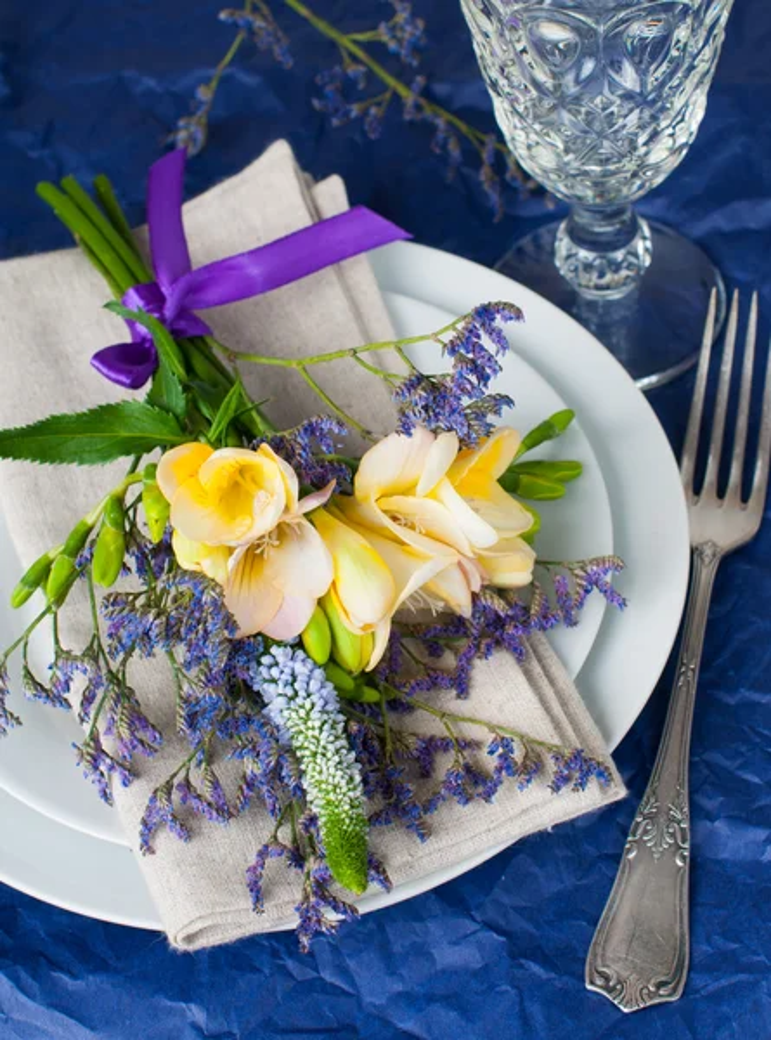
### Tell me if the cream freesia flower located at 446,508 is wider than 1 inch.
Yes.

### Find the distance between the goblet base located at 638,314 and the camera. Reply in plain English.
About 27.4 inches from the camera.

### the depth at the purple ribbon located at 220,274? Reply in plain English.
About 25.2 inches.

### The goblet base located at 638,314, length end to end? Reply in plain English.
3.0 inches end to end.

